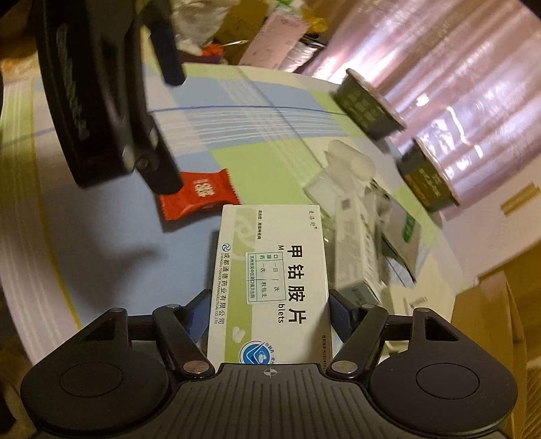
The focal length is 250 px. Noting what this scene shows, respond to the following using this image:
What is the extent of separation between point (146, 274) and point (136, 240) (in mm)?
25

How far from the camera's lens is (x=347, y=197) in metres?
0.25

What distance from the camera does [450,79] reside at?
954 mm

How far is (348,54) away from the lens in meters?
1.24

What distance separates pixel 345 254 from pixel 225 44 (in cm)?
114.2

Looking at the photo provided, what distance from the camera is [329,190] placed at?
0.31m

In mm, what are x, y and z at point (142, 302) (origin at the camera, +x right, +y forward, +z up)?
(-78, 137, -42)

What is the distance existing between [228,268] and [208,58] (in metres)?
0.99

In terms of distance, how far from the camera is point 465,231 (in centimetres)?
97.1

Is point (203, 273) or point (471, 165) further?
point (471, 165)

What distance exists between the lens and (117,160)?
65mm

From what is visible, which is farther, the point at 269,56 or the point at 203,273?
the point at 269,56

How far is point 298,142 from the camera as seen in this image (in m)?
0.34

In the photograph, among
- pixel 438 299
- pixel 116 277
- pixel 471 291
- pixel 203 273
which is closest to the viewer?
pixel 116 277

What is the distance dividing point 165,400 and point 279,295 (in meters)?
0.09

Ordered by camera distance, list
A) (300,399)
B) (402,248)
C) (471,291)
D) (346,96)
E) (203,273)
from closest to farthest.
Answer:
(300,399), (203,273), (402,248), (471,291), (346,96)

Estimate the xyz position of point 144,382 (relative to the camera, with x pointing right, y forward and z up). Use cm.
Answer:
(-2.9, 4.6, -3.4)

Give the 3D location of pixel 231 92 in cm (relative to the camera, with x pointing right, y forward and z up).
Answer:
(-5.5, 31.4, 19.9)

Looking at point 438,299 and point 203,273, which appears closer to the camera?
point 203,273

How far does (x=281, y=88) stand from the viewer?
1.353 ft

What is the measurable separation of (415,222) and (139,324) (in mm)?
288

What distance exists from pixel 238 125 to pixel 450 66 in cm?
147.0

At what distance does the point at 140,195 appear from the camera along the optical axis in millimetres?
170
